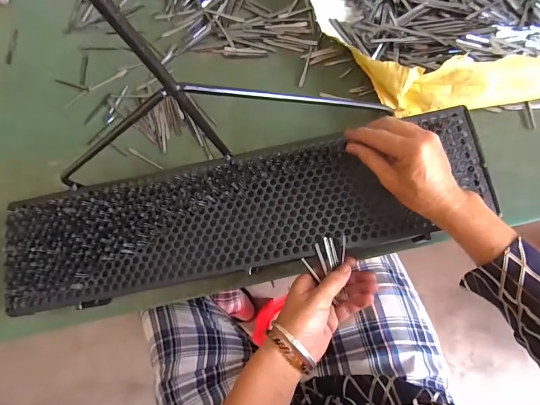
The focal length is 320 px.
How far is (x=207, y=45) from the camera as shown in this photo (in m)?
0.523

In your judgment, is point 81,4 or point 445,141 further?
point 81,4

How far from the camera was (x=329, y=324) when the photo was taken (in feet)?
1.140

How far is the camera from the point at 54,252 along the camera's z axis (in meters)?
0.415

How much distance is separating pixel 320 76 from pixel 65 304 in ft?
1.544

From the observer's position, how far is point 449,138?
37.2 cm

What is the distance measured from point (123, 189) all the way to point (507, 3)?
0.586 metres

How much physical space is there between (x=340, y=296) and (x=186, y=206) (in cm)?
21.7

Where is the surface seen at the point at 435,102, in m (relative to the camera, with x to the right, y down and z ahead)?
(0.231, -0.139, 0.421)

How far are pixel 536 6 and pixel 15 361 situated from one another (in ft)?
5.260

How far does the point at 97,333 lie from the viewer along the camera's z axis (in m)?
1.102

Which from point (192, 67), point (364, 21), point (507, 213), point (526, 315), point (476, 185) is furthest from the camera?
point (192, 67)

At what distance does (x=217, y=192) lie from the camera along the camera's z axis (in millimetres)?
399

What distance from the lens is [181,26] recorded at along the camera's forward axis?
53.9cm

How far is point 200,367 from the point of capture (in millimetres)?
488

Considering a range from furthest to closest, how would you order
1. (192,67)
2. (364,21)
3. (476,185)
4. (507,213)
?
(192,67), (364,21), (507,213), (476,185)

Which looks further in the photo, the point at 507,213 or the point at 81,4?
the point at 81,4

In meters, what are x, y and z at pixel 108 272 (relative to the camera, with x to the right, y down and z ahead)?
(-0.196, 0.086, 0.409)

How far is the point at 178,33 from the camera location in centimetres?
53.7

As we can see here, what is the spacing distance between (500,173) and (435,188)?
0.715 feet

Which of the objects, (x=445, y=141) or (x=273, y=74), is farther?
(x=273, y=74)

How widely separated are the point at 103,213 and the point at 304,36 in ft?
1.300

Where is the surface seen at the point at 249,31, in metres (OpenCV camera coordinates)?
(-0.030, -0.274, 0.513)
